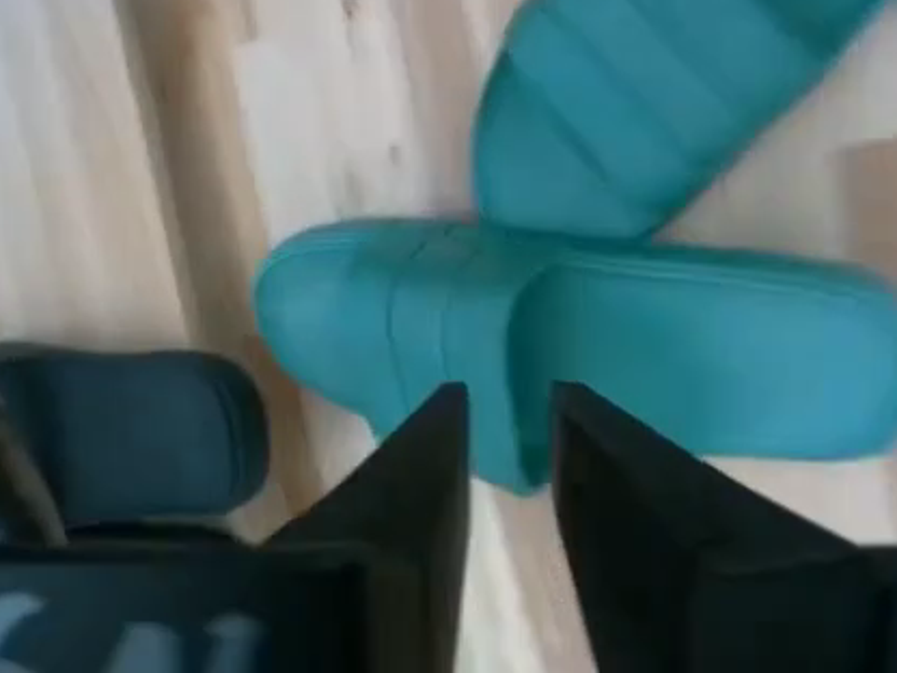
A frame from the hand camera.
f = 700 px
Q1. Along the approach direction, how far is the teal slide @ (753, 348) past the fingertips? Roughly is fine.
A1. 12 cm or so.

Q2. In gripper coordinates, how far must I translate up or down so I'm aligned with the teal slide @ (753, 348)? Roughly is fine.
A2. Move the gripper 4 cm down.

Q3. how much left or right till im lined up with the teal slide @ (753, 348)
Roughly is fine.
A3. From here, 9 cm to the right.

